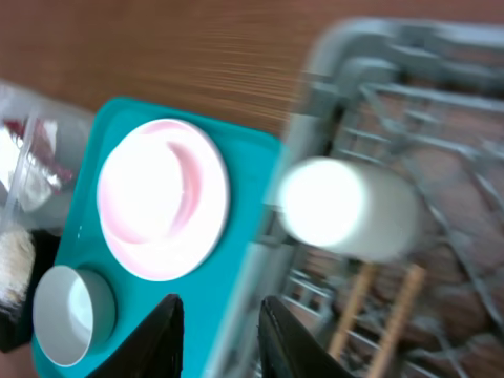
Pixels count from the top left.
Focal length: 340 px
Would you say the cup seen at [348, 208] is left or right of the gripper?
Right.
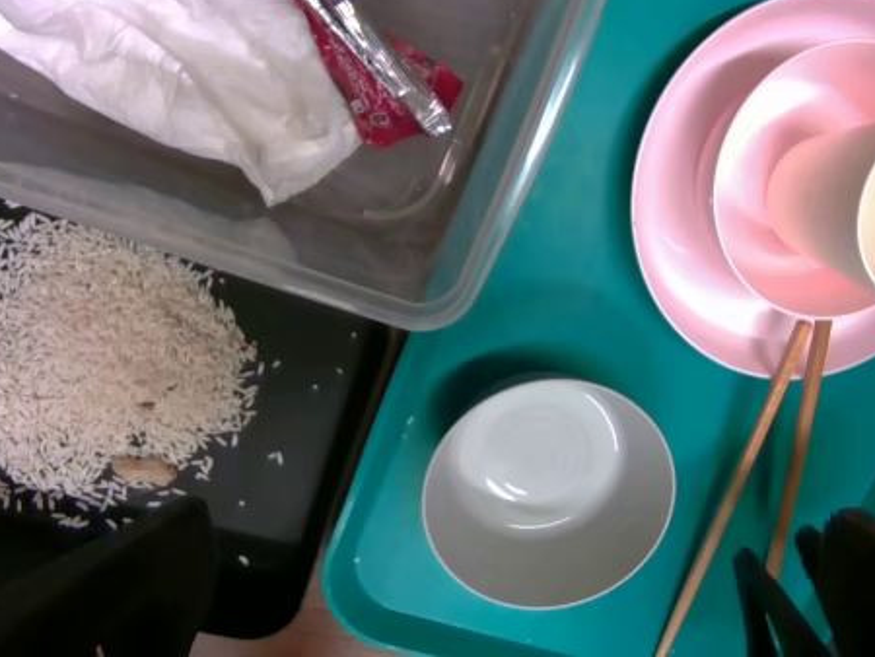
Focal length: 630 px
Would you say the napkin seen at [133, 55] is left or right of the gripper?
Left.
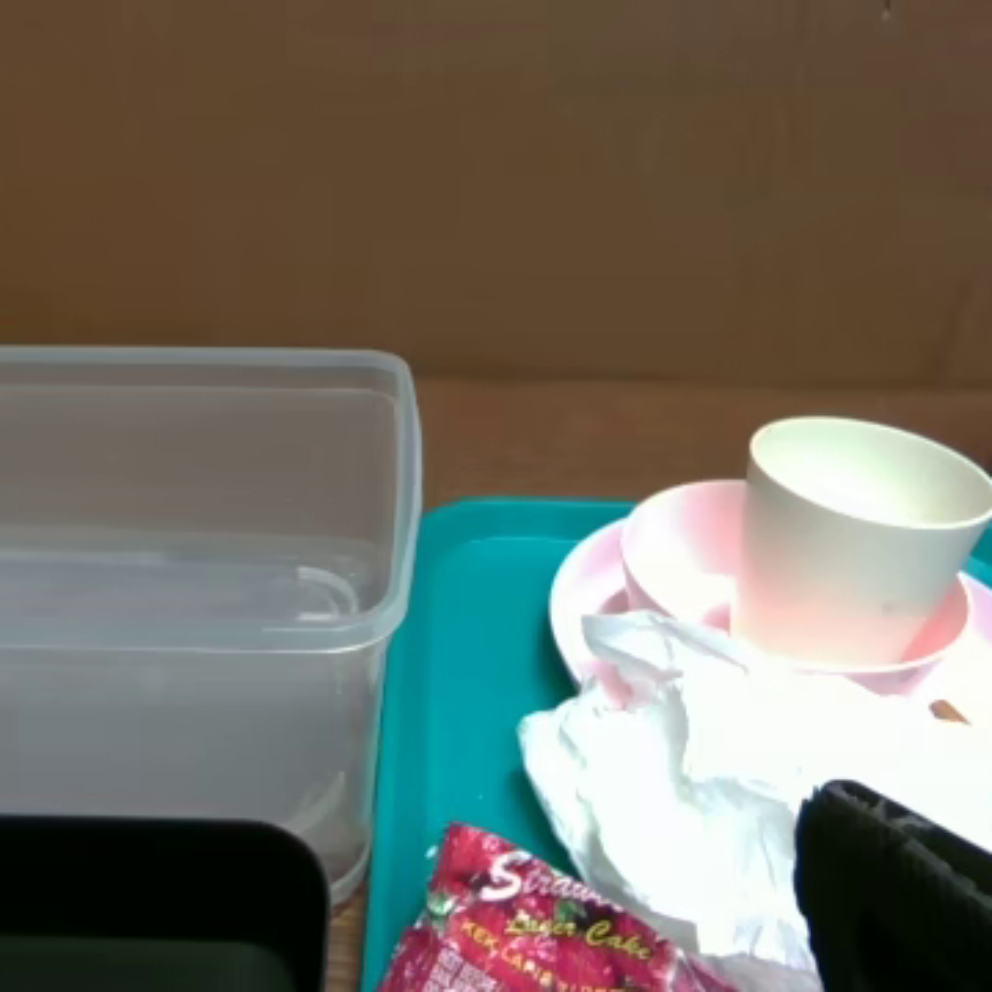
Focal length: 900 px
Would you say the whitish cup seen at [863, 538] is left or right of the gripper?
Right.
